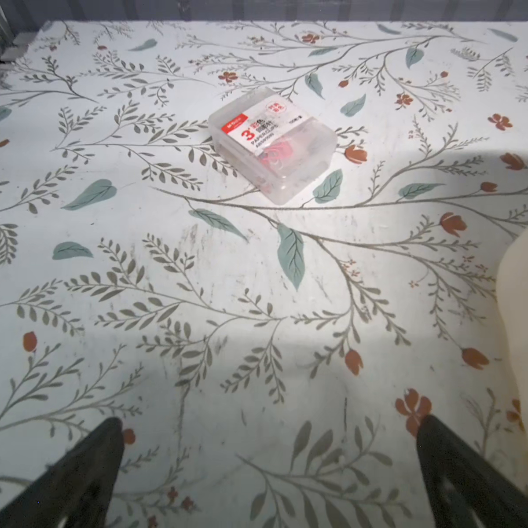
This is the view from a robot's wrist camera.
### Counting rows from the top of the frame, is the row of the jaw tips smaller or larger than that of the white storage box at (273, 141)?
The row number is larger for the jaw tips.

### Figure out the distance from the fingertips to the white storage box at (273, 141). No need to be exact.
It measures 5in.

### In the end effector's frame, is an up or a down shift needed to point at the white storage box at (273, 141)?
It's up.

